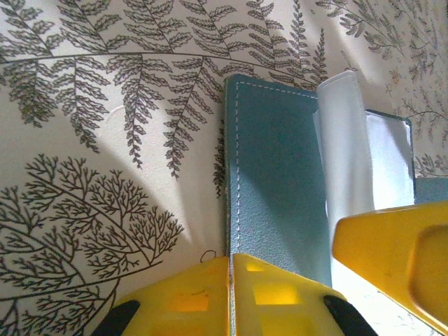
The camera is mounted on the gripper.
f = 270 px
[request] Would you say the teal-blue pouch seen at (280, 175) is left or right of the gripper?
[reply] right
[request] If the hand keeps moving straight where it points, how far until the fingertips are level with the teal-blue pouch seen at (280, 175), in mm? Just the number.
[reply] 29
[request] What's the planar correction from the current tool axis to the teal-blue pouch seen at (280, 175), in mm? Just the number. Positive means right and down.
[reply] (20, -21)
